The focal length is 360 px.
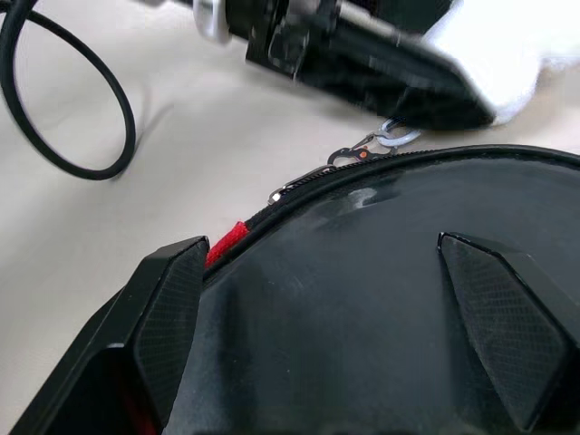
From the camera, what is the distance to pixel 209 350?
9.8 centimetres

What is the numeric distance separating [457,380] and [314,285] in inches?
1.74

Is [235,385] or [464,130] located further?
[464,130]

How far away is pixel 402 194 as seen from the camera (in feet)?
0.396

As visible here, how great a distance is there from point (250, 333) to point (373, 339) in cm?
3.4

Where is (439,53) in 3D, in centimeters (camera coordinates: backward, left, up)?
(-12.7, -5.5, 5.9)

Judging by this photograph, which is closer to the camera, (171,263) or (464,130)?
(171,263)

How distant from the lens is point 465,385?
90 millimetres

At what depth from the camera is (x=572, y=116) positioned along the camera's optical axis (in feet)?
0.477

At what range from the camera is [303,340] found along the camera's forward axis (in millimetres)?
99

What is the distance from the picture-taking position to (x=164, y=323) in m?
0.070

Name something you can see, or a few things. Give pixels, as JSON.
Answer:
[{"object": "table tennis paddle", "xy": [381, 299]}]

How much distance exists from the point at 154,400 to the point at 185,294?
2.5cm

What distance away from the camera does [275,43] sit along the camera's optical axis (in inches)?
5.38

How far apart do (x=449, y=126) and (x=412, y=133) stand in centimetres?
1.4

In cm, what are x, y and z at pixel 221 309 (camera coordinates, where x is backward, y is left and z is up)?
(-10.3, 1.8, -2.7)

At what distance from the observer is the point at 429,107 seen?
0.443 ft

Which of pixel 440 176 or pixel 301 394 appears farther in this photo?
pixel 440 176
